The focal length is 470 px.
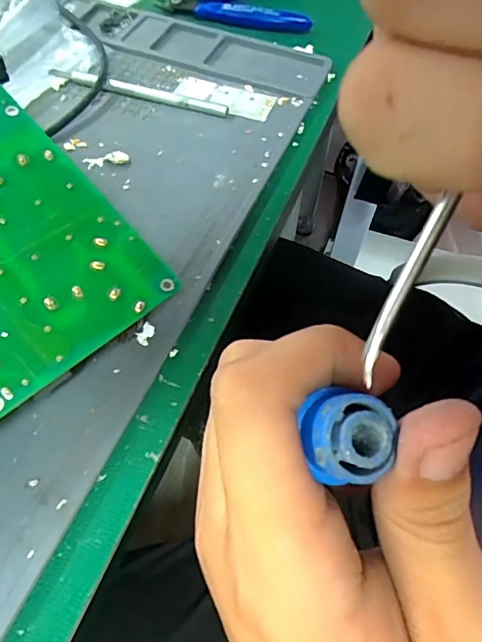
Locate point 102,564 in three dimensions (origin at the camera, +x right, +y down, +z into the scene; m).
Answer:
(-0.053, 0.093, 0.180)

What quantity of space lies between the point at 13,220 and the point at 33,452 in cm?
10.0

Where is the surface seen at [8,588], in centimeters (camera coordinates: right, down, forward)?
(-8.5, 9.7, 17.2)

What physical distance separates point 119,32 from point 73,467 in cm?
33.9

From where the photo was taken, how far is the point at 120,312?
201mm

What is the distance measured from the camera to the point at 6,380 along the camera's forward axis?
0.594 feet

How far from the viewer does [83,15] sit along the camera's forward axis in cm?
38.2

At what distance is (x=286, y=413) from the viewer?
0.093m

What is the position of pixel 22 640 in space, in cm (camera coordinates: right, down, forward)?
(-7.7, 11.2, 16.6)

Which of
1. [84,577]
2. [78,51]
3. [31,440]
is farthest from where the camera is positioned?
[78,51]

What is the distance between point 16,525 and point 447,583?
0.520 feet

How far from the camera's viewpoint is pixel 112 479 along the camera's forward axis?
19.5cm

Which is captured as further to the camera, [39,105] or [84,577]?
[39,105]

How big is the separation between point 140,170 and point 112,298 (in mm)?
121

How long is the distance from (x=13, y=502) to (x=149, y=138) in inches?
8.88

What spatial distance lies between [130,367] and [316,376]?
0.139 metres

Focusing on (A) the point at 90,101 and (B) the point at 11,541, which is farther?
(A) the point at 90,101

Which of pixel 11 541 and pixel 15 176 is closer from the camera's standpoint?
pixel 11 541

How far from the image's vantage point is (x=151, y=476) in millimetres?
197

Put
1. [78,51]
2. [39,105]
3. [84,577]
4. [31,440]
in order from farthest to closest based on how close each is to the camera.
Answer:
[78,51], [39,105], [31,440], [84,577]

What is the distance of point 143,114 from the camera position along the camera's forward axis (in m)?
0.318

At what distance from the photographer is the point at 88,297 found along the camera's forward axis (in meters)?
0.200

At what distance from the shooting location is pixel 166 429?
20.7 centimetres
